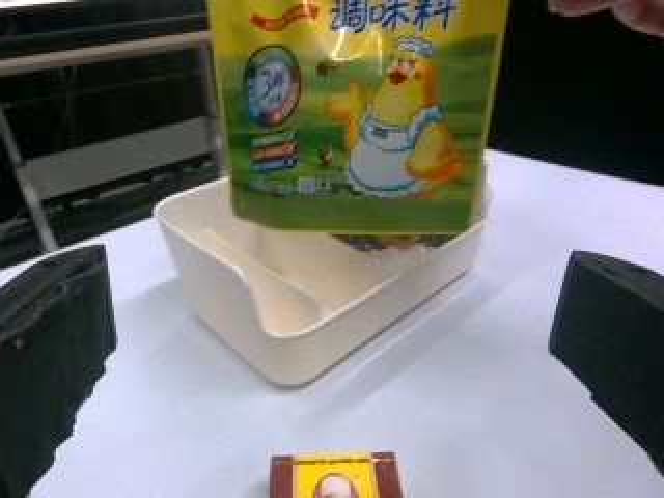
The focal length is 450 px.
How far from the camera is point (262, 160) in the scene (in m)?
0.271

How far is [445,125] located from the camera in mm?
243

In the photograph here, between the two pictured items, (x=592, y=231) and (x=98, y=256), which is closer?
(x=98, y=256)

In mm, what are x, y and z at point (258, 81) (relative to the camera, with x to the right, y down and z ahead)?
(-42, -94, 250)

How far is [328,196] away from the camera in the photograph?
27.0 cm

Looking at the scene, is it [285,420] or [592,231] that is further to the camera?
[592,231]

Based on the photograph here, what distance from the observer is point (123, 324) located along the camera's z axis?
13.21 inches

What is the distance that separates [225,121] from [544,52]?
3.469ft

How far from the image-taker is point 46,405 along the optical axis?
62 millimetres

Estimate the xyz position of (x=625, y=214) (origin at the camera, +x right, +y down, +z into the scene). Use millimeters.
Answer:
(288, -34, 470)

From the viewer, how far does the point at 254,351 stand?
27.3 centimetres

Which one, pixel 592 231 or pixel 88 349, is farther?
pixel 592 231

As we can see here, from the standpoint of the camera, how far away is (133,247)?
1.431ft

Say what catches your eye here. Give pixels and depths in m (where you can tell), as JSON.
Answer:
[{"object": "pouch", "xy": [360, 106], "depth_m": 0.245}, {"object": "packet", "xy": [333, 474], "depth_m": 0.206}, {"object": "tray", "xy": [318, 301]}]

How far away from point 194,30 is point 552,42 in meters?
0.871

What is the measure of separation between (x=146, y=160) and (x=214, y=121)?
32.4 cm

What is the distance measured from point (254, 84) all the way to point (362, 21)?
0.220 ft

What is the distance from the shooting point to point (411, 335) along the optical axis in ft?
1.056
